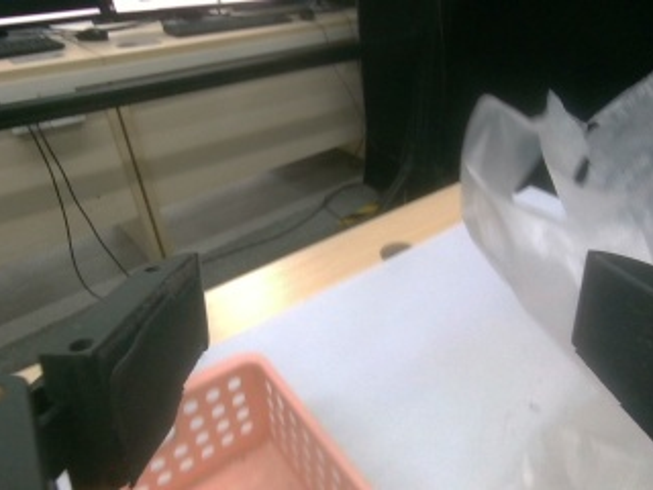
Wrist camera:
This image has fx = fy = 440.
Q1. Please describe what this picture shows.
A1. A robotic gripper is positioned over a white-covered table holding a pink perforated basket and a translucent plastic bag, with a desk bearing keyboards in the background.

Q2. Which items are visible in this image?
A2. Gripper fingers, basket, plastic bag, table, desk, keyboards, cables

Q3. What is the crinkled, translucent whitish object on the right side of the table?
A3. A plastic bag

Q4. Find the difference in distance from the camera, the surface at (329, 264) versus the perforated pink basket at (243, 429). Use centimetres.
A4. 22.8 cm

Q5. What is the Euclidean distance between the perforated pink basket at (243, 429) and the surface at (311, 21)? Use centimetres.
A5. 163.3 cm

